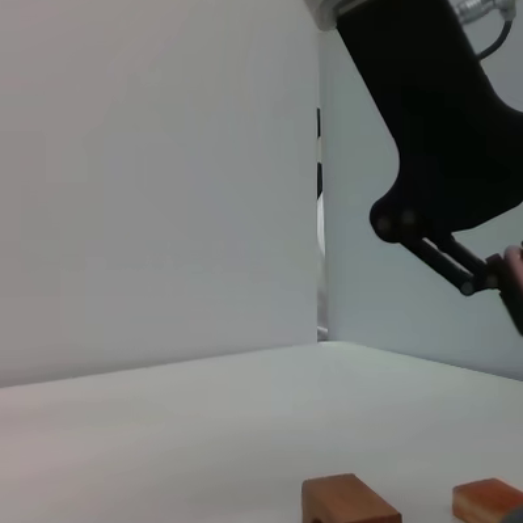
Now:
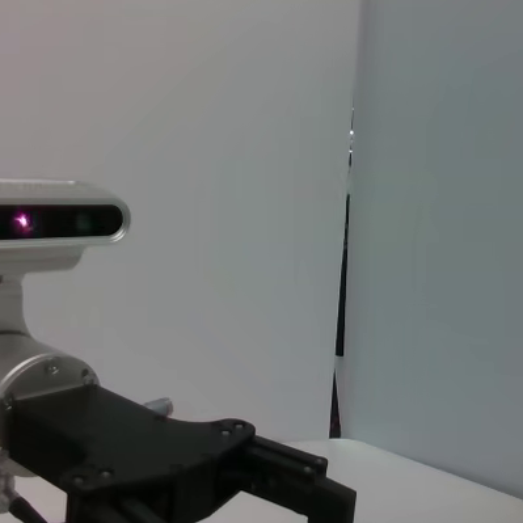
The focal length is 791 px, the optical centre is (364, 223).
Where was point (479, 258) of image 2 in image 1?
hidden
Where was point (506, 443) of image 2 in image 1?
[490, 329]
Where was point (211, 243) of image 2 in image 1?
[186, 161]
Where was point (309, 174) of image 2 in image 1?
[278, 87]
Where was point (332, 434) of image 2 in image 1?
[320, 338]
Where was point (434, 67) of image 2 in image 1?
out of view
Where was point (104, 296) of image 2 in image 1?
[85, 220]
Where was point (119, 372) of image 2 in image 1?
[109, 294]
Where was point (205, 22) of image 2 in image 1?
out of view
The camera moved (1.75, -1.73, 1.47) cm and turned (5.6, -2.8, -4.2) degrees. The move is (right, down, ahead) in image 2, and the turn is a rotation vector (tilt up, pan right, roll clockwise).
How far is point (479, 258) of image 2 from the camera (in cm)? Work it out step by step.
Same point in image 1: hidden, so can't triangulate
Depth by eye ≈ 81.7 cm
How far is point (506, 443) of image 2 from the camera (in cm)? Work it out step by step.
Same point in image 1: (490, 329)
Lens distortion: small
Without the rotation = (490, 329) rotated by (-5.6, 2.8, 4.2) degrees = (521, 421)
Parallax in y = 421 − 443 = -22 px
Pixels from centre = 421 − 223 = 198 px
Depth = (focal length × move down − pixels from centre × move ahead) ÷ parallax = (791 × (-1.73) − 198 × 1.47) ÷ (-22) = (-1368.43 − 291.06) ÷ (-22) = -1659.49 ÷ (-22) = 75.4 cm
